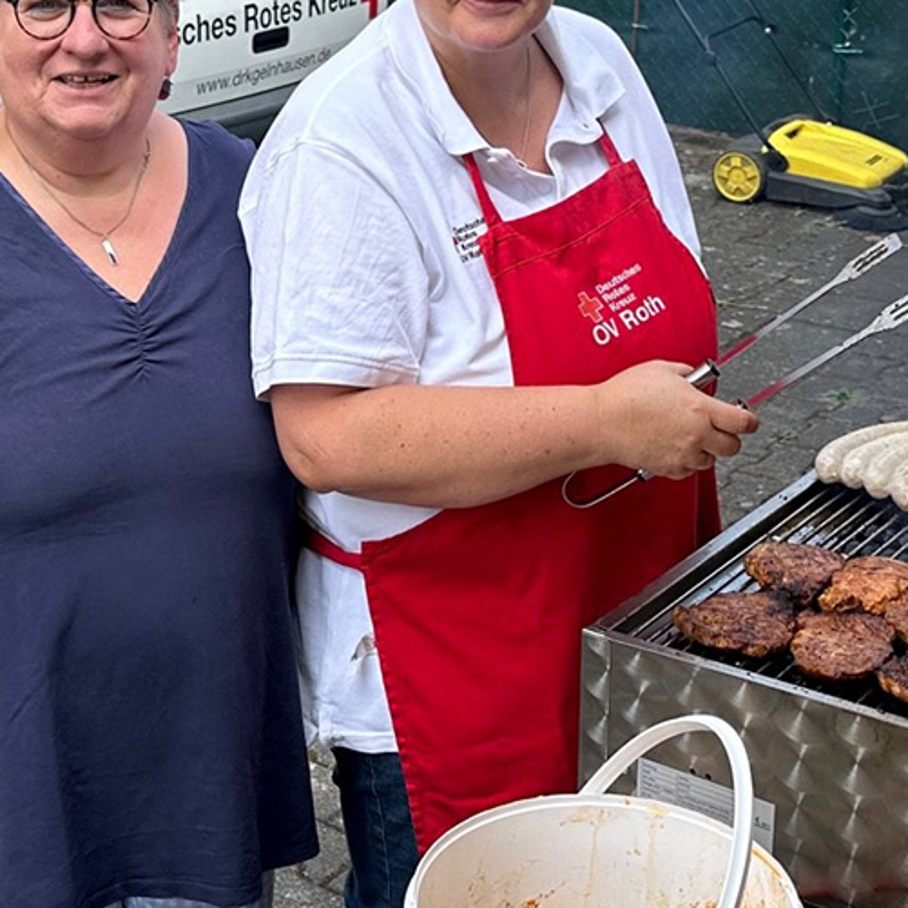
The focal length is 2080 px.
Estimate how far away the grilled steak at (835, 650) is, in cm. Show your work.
Endpoints: (789, 645), (894, 645)
True span ≈ 11.8 cm
Span in pixels = 894 - 789 = 105 px
Depth = focal length * true span / span in pixels = 2080 * 11.8 / 105 = 233.8 cm
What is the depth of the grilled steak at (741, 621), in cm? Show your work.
Endpoints: (674, 623), (797, 623)
True span ≈ 14.2 cm
Span in pixels = 797 - 674 = 123 px
Depth = focal length * true span / span in pixels = 2080 * 14.2 / 123 = 240.1 cm
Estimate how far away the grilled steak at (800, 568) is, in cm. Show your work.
Endpoints: (747, 551), (829, 583)
True span ≈ 10.9 cm
Span in pixels = sqrt((829 - 747)^2 + (583 - 551)^2) = 88 px
Depth = focal length * true span / span in pixels = 2080 * 10.9 / 88 = 257.6 cm
